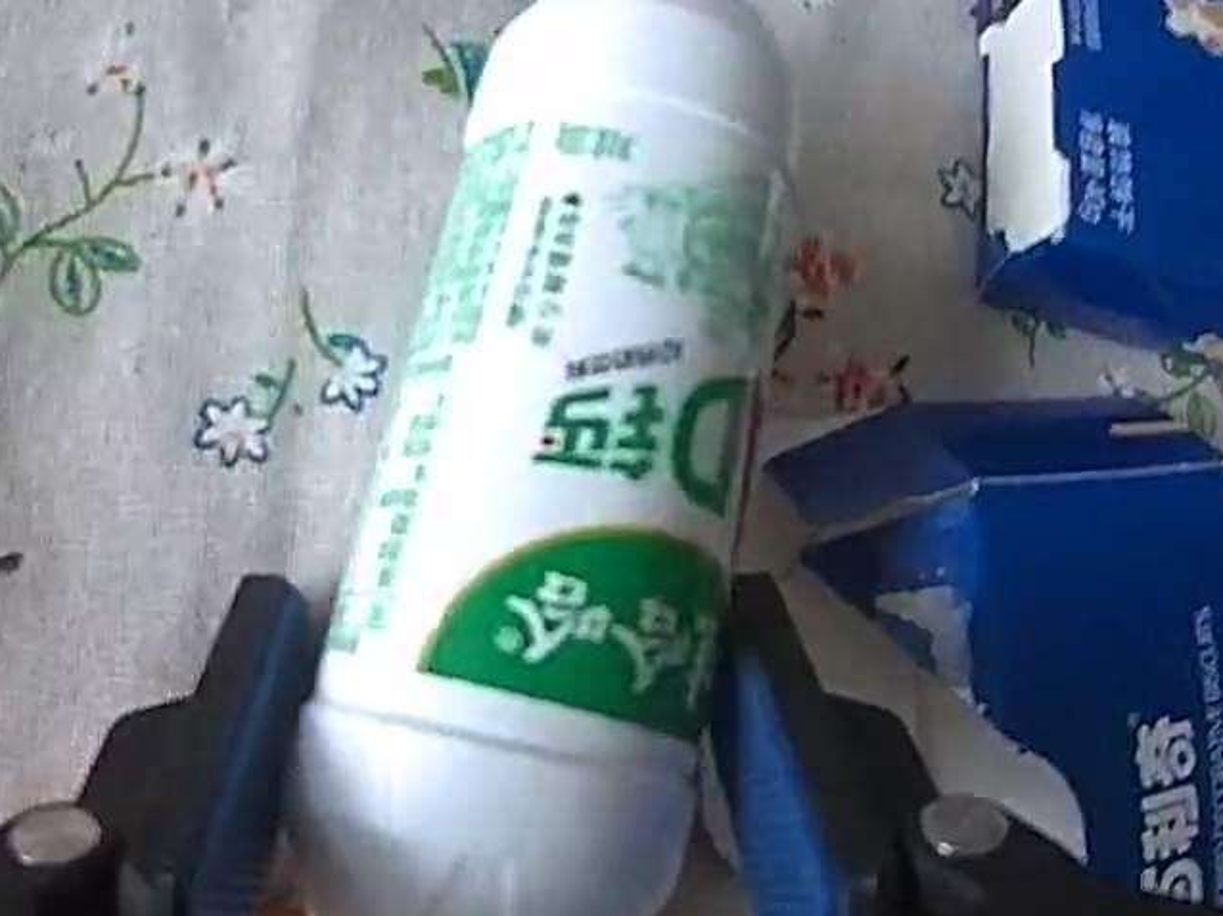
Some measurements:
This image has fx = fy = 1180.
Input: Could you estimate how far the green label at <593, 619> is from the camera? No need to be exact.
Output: approximately 10cm
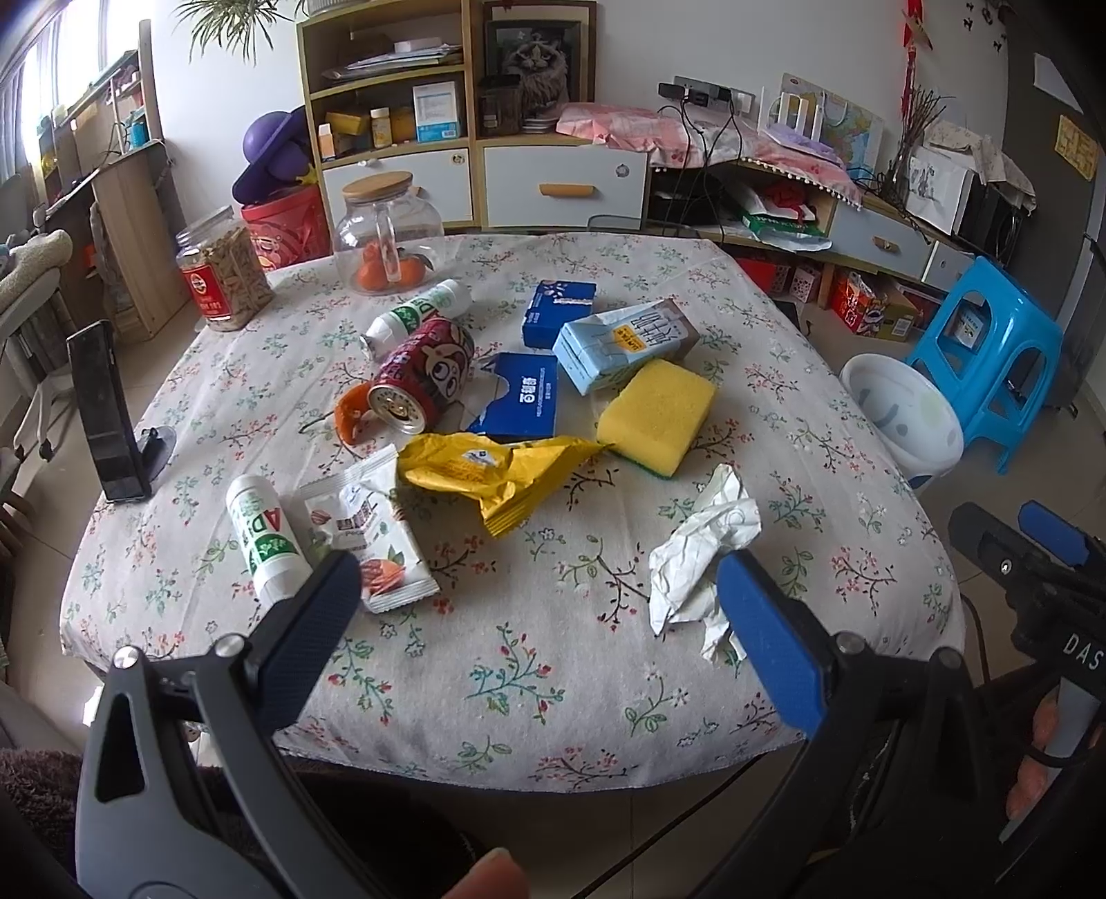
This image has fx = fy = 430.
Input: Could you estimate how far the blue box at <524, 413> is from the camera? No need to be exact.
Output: approximately 30cm
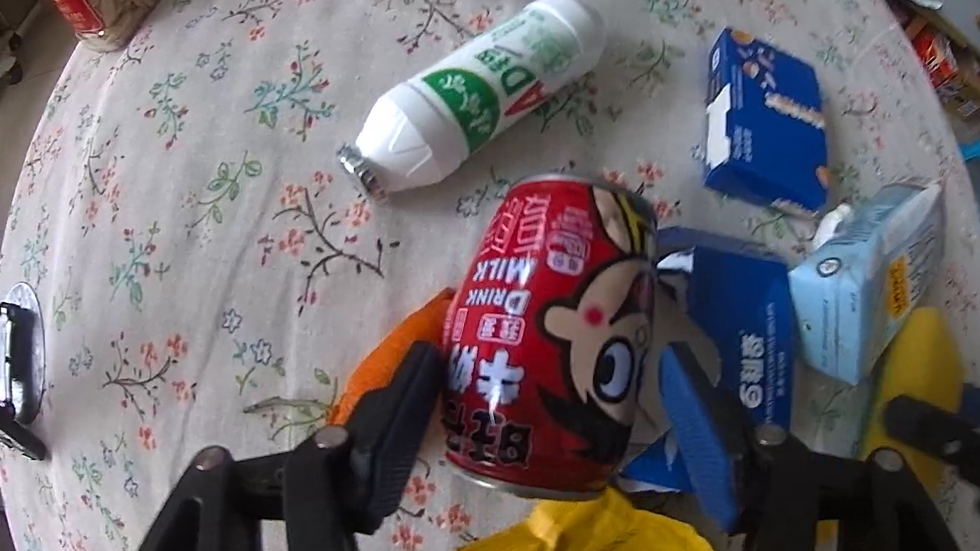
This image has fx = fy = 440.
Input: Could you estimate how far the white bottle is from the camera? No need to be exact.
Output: approximately 13cm
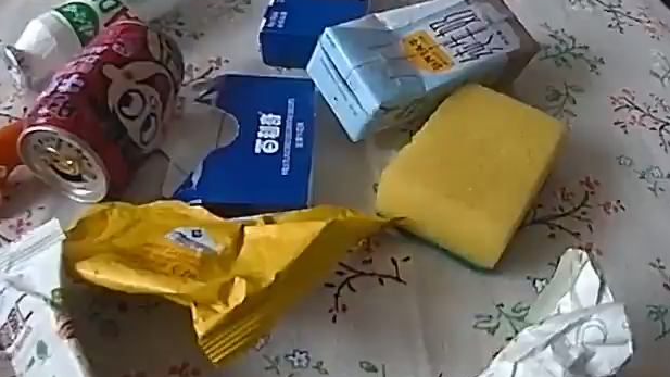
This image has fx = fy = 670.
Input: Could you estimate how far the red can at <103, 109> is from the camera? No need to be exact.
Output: approximately 29cm
